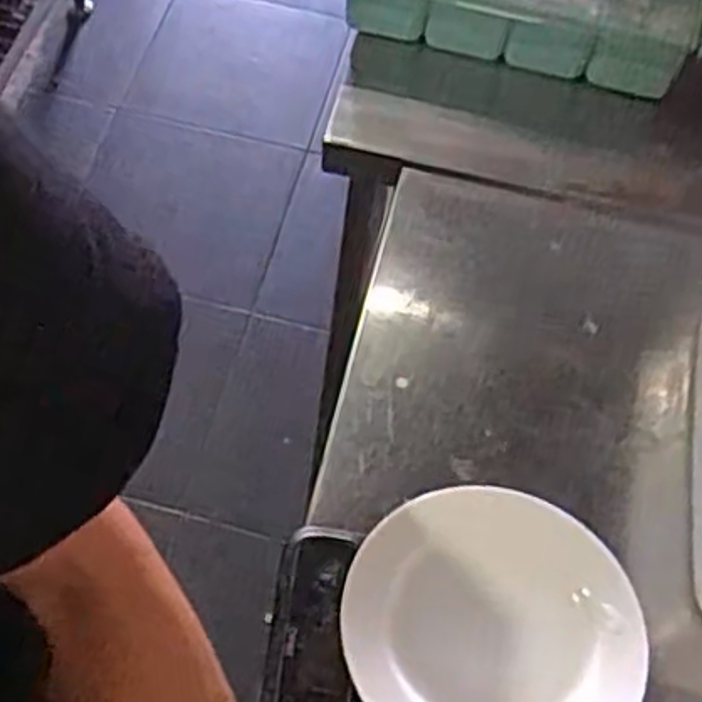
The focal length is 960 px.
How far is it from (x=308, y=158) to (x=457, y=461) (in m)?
1.313

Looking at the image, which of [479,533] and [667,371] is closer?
[479,533]

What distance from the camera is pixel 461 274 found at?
788 mm

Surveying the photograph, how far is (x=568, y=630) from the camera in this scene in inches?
21.73

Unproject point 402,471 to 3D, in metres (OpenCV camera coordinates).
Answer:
(0.033, 0.081, 0.645)

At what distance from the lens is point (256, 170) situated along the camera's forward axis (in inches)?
77.76

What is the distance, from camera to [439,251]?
30.74 inches

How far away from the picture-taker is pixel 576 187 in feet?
2.628

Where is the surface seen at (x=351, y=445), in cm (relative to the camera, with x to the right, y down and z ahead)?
(0.0, 6.7, 66.7)

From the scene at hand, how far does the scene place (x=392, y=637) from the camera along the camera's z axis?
545mm

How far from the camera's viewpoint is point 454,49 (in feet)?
2.808

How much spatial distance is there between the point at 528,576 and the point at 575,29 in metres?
0.454

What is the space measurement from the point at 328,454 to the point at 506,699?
0.689 ft

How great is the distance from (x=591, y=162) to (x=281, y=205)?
1233mm

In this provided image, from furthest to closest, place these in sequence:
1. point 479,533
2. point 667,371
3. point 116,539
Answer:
point 667,371 → point 479,533 → point 116,539

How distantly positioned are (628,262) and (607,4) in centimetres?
20.5

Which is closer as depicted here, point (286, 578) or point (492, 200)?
point (286, 578)

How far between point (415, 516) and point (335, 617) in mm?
76

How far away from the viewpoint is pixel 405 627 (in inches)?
21.60

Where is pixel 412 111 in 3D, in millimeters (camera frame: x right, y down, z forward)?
(52, -210, 866)

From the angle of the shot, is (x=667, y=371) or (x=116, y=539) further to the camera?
(x=667, y=371)

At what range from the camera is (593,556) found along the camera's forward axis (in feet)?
1.883

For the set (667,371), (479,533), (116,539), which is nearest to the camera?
(116,539)
